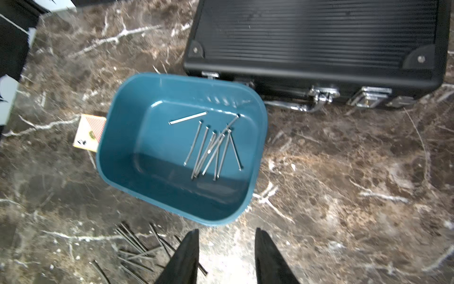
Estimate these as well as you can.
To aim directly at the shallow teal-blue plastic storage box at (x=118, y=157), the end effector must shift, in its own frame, down.
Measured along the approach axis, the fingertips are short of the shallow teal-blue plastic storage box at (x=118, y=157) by 17cm.
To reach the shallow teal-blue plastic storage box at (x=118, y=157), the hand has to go left.
